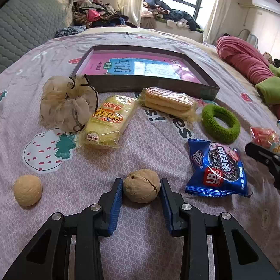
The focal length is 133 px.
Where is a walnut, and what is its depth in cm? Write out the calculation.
Pixel: (141, 186)
Edges: (123, 186), (160, 186)
Apparent span = 160 - 123 = 37 px
Actual span ~ 3.1 cm
Depth = focal length * actual span / apparent span = 133 * 3.1 / 37 = 11.1 cm
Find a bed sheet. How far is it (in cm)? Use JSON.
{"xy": [144, 237], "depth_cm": 9.0}
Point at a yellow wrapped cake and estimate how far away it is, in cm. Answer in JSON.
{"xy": [110, 120], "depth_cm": 13.3}
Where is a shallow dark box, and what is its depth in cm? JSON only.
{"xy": [144, 84], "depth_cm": 21.4}
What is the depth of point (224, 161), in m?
0.117
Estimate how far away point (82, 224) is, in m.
0.060
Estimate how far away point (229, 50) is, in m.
0.572
